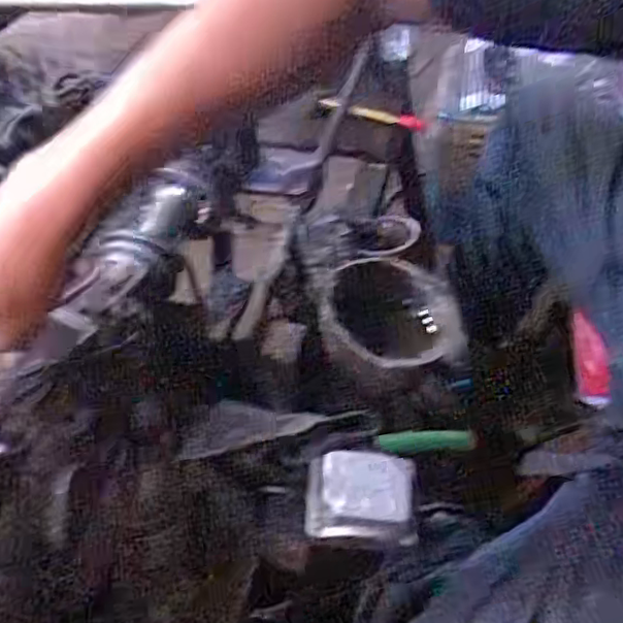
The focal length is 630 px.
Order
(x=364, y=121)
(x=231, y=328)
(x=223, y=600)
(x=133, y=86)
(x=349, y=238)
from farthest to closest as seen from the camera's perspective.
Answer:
(x=364, y=121), (x=349, y=238), (x=231, y=328), (x=223, y=600), (x=133, y=86)

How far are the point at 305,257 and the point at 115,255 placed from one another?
184 mm

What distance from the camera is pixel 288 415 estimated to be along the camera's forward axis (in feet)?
1.742

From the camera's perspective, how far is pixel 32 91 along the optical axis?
1.633m

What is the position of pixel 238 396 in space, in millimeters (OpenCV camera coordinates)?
(-61, 72, 530)

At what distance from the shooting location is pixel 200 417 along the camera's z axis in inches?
20.16

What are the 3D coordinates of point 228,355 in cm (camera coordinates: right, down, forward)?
(-7.2, 3.8, 54.4)

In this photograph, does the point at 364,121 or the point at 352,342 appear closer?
the point at 352,342

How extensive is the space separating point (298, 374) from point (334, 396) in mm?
37

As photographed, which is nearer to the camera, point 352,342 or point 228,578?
point 228,578

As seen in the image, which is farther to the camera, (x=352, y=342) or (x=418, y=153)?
(x=418, y=153)

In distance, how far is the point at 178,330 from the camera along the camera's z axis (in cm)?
53.4

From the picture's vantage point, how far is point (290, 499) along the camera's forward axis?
0.534m

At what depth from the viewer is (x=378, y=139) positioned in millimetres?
825

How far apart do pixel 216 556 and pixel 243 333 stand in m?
0.186

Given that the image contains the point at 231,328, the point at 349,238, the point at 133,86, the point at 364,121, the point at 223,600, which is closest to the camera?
the point at 133,86

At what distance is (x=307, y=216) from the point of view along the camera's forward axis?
64.6cm

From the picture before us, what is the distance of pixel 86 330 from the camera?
1.531 feet

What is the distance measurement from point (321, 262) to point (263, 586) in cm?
29.6

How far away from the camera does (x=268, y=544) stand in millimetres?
522

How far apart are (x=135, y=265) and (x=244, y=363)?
0.409ft

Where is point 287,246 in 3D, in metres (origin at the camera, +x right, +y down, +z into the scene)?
(-0.024, -0.066, 0.628)

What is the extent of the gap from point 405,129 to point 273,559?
570 mm
